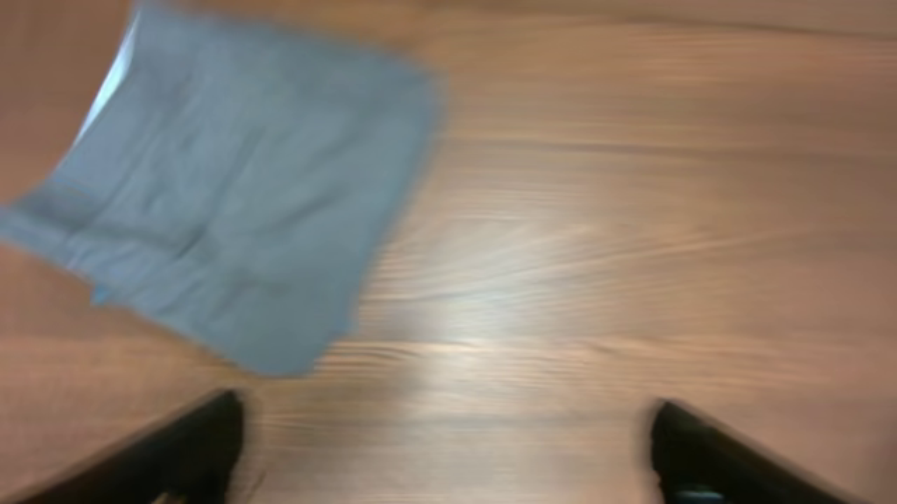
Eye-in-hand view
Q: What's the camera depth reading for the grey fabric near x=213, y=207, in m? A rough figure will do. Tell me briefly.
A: Roughly 0.36 meters.
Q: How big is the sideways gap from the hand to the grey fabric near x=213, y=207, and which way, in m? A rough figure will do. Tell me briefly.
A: Looks like 0.19 meters left.
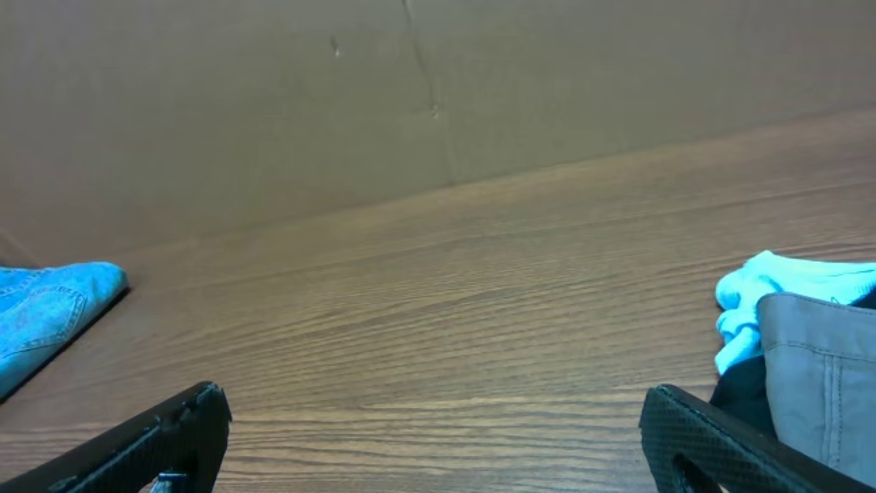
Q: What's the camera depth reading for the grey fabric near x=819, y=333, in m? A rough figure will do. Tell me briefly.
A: Roughly 0.24 meters.
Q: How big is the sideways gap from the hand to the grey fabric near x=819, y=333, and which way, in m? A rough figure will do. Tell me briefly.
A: Looks like 0.21 meters right.
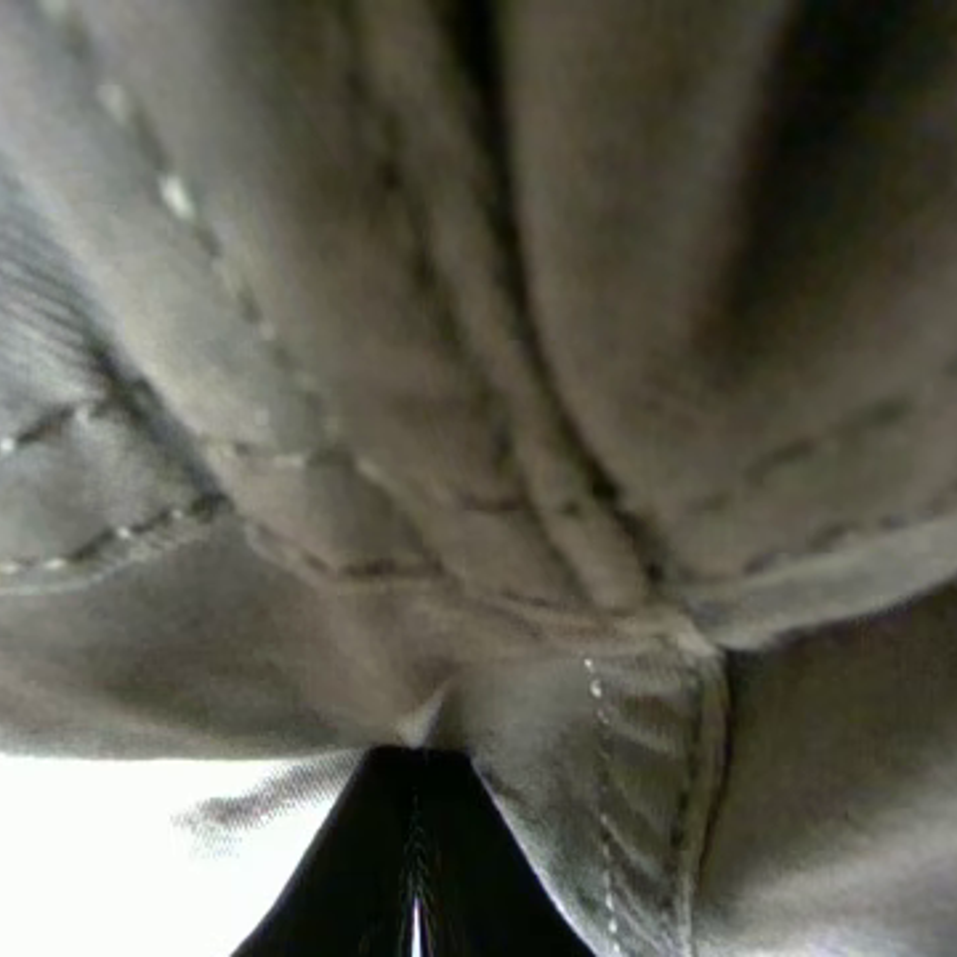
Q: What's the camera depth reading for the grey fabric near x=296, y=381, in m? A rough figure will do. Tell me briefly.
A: Roughly 0.07 meters.
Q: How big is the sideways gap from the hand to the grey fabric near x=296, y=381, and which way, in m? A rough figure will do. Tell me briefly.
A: Looks like 0.01 meters left.
